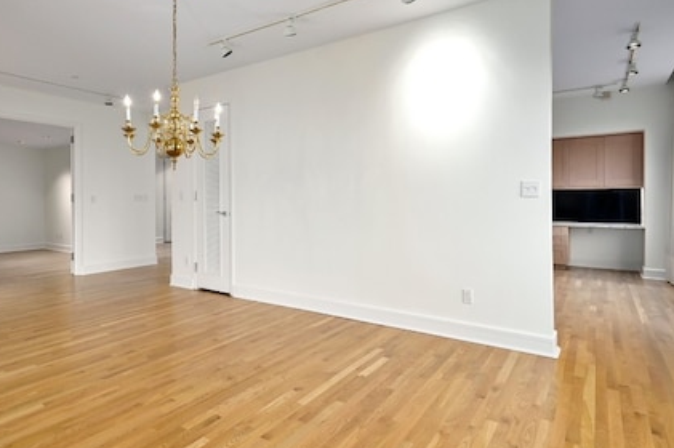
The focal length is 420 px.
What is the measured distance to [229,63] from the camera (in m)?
4.97

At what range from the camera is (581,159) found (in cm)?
756

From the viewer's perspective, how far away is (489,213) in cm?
378

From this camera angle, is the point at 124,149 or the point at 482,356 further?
the point at 124,149

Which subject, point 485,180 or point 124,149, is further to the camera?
point 124,149

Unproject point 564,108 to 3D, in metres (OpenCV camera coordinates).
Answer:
(3.75, -1.98, 7.55)

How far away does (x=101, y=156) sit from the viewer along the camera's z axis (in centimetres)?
680

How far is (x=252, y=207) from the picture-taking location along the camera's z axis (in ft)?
17.0

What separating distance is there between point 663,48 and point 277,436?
580 cm

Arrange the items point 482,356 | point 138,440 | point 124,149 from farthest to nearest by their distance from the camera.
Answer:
point 124,149 → point 482,356 → point 138,440

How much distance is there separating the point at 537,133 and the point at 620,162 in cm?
471

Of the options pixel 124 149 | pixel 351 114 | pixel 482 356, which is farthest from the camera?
pixel 124 149

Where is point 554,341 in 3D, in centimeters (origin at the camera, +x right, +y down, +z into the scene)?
(165, 89, 362)

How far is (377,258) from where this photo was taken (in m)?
4.34

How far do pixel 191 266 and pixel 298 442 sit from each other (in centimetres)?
402

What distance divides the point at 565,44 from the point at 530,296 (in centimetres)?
293

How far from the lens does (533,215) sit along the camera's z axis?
3609mm

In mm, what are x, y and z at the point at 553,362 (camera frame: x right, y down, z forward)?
(1576, 1014, 3488)

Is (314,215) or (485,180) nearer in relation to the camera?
(485,180)

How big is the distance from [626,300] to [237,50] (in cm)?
543

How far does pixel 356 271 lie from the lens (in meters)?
4.46

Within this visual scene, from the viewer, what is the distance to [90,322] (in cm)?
405

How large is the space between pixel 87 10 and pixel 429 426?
13.4 feet
